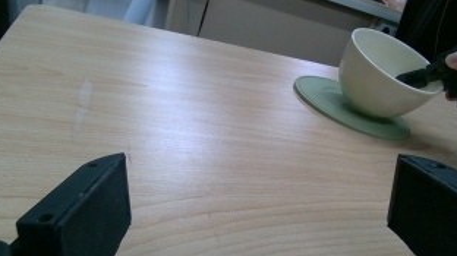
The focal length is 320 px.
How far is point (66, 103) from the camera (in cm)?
23.4
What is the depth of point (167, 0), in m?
1.483
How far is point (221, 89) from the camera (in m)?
0.338
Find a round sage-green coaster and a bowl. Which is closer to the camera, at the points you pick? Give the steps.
Round sage-green coaster: at (318, 89), depth ≈ 42.2 cm
Bowl: at (390, 104), depth ≈ 36.3 cm
Compare the depths: 36.3 < 42.2
Answer: bowl
